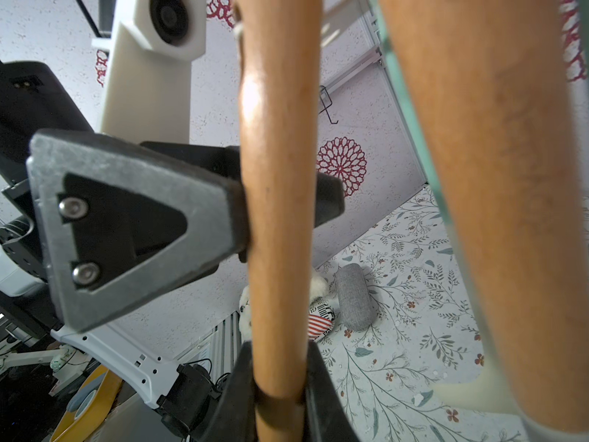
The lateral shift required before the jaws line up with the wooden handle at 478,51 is 0.04m to the right.
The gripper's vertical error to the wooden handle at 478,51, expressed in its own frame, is 0.09m up.
